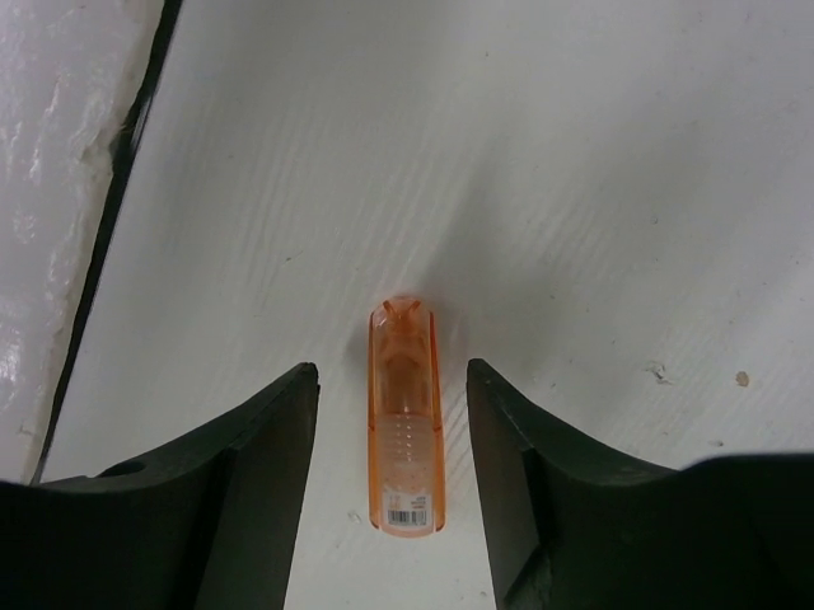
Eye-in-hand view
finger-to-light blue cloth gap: no light blue cloth in view
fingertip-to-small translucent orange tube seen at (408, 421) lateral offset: right: 5 millimeters
